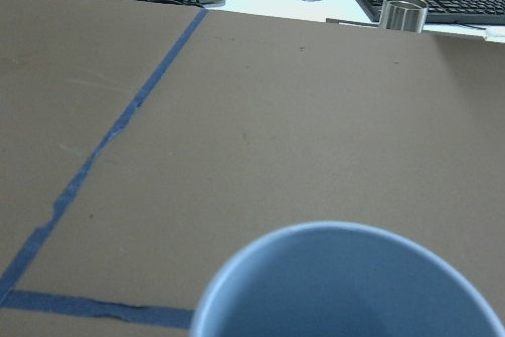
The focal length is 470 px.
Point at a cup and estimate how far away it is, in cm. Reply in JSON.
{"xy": [402, 11], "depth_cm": 58.4}
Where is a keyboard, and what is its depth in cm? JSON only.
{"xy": [450, 7], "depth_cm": 90.6}
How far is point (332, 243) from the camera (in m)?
0.145
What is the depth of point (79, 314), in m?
0.225
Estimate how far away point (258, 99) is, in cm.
40.6
